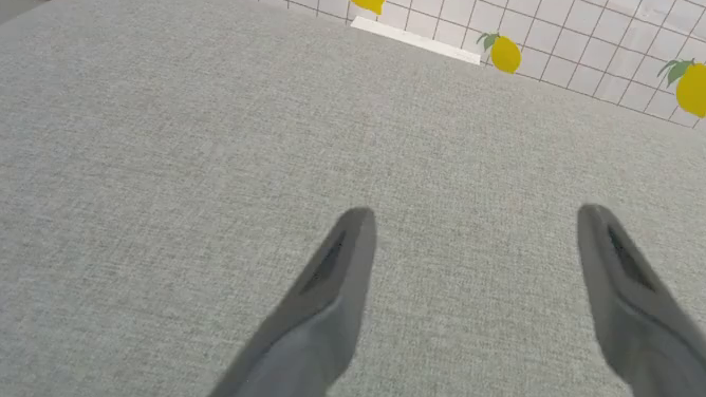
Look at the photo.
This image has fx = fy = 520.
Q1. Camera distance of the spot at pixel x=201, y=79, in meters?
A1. 0.299 meters

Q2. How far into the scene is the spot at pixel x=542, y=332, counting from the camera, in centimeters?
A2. 19.3 centimeters

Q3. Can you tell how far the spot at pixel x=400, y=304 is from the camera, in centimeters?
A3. 19.7 centimeters

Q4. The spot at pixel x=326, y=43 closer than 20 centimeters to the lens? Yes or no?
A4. no

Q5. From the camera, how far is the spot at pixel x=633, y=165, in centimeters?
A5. 29.2 centimeters

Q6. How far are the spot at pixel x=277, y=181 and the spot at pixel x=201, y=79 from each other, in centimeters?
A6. 9.3 centimeters

